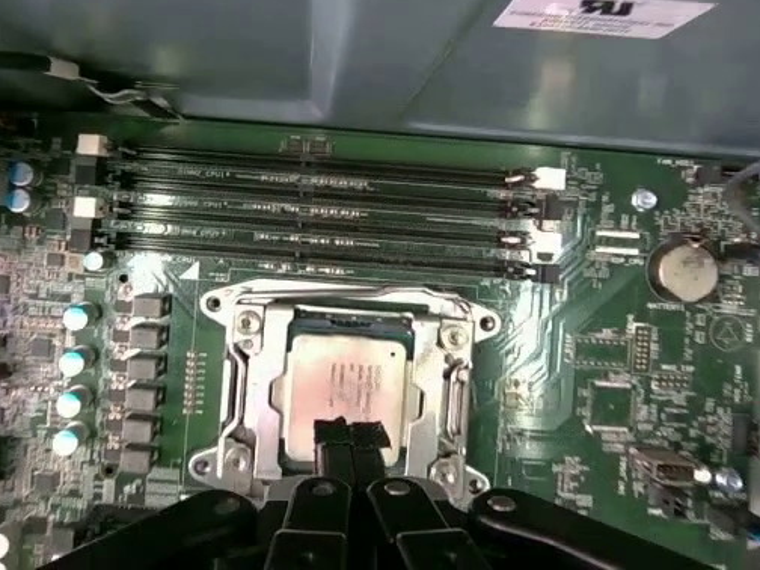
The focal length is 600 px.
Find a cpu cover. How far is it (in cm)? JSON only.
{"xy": [255, 394], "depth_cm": 19.8}
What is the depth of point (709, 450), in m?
0.205
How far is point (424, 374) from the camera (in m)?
0.198
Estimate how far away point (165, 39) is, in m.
0.140
